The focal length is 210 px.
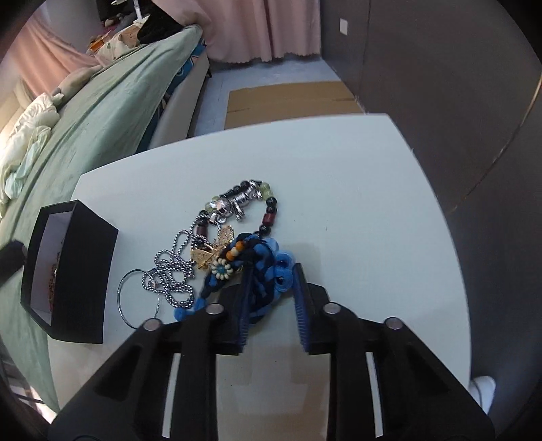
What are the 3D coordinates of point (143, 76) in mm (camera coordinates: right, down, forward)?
(-381, -418, 427)

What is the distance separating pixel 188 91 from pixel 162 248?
2.925 feet

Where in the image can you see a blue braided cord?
(264, 268)

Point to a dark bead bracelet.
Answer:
[271,202]

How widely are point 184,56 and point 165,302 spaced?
102.4 cm

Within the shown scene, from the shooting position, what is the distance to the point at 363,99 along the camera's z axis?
839 mm

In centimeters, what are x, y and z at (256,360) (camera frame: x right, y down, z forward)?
(-0.9, 9.0, 10.9)

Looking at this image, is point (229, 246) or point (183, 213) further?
point (183, 213)

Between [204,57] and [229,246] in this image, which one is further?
[204,57]

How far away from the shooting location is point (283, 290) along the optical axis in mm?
114

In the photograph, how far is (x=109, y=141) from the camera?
30.8 centimetres

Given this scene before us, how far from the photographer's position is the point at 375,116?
19.1cm

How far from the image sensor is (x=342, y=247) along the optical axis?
136 mm

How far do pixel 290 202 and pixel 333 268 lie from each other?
0.192 feet

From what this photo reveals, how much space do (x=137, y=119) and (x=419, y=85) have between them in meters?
0.818

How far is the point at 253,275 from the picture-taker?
0.111 meters

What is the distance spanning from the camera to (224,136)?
201mm

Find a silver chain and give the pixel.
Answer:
(169, 271)

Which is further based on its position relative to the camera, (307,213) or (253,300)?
(307,213)

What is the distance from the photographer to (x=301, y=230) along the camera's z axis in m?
0.146
